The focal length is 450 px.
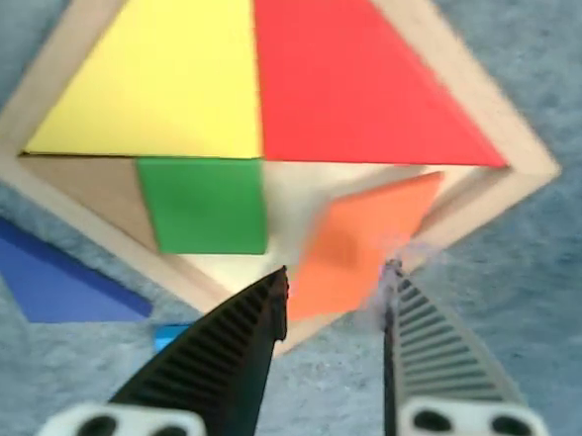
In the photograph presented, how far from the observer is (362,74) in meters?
0.11

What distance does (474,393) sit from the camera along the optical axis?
7.9 cm

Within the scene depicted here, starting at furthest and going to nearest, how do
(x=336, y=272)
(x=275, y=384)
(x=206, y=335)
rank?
(x=275, y=384), (x=336, y=272), (x=206, y=335)

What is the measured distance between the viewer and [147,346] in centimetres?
18.9

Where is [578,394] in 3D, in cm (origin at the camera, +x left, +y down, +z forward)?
(-12.3, 7.6, 18.9)

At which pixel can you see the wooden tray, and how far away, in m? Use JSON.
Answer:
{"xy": [466, 79], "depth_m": 0.114}

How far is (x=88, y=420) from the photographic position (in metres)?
0.07

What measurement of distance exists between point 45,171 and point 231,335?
81 mm

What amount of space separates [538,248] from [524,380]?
0.226 feet

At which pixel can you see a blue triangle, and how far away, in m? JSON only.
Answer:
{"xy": [51, 278], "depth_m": 0.159}

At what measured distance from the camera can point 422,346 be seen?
0.301 ft

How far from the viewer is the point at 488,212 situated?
134 mm

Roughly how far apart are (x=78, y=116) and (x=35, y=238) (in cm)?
5.9

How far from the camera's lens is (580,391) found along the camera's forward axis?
188 mm

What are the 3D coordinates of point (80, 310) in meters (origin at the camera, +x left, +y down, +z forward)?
(0.078, 0.034, 0.167)

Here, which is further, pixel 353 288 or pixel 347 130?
pixel 353 288

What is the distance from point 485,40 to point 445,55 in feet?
0.05

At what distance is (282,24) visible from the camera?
0.11 metres

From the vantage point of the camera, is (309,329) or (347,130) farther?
(309,329)
